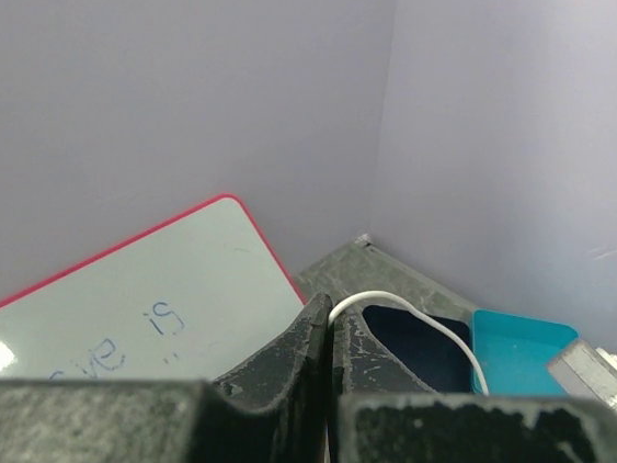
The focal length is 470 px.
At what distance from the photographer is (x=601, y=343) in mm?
763

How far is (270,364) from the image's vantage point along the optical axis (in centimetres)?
8.9

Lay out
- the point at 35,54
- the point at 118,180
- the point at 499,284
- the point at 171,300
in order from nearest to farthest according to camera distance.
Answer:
1. the point at 35,54
2. the point at 118,180
3. the point at 171,300
4. the point at 499,284

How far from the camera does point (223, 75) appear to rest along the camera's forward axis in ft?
2.088

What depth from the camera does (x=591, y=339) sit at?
2.535ft

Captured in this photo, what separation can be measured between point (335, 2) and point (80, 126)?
1.333ft

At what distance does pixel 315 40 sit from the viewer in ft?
2.352

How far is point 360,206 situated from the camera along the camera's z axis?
1001 millimetres

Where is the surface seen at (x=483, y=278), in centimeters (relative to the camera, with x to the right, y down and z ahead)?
(34.1, 9.1, 88.9)

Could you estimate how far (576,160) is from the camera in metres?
0.679

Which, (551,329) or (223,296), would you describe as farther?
(551,329)

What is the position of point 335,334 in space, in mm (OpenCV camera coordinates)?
(6, 23, 107)

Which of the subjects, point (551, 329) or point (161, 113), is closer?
point (161, 113)

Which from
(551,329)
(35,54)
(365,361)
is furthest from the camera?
(551,329)

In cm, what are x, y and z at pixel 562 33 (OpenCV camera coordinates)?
(35.3, -27.5, 62.9)

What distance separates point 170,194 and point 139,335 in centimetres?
18.8

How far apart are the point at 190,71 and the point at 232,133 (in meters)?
0.109

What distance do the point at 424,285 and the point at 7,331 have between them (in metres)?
0.677

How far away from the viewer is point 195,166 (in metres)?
0.670

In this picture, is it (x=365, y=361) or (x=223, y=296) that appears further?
(x=223, y=296)

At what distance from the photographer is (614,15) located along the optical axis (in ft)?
1.894

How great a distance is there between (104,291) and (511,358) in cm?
64.0

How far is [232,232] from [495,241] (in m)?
0.471
